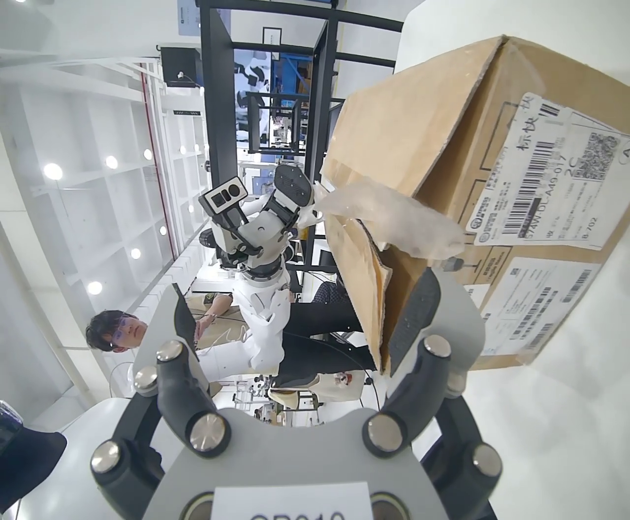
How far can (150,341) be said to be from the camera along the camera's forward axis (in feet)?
0.284

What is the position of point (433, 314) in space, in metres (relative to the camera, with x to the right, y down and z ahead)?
(0.042, 0.016, 0.079)

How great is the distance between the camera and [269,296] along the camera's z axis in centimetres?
42.8

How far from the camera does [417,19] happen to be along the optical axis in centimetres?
40.3

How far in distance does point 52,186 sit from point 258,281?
5.250 m

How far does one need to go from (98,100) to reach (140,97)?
92.2 cm

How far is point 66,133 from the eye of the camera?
141.30 inches

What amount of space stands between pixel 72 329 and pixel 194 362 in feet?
17.016

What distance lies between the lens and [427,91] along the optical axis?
0.140m

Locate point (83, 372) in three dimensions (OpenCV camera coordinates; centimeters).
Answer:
(-350.9, 161.5, 356.7)

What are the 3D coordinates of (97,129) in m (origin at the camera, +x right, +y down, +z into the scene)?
(-3.896, -2.576, 4.066)

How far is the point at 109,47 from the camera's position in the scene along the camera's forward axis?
255.2 centimetres

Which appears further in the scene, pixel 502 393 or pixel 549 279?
pixel 502 393

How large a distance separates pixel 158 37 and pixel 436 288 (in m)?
4.165

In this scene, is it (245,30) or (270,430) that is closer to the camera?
(270,430)

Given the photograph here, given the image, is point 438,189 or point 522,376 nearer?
point 438,189

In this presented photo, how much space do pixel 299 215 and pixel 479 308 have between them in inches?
8.57

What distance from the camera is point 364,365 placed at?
1032 millimetres

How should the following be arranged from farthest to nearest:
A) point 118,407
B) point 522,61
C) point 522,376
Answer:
point 118,407, point 522,376, point 522,61

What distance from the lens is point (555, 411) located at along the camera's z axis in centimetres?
20.1

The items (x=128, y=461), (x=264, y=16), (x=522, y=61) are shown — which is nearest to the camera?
(x=128, y=461)

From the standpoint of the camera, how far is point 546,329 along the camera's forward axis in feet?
0.679

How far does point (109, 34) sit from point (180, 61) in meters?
0.858
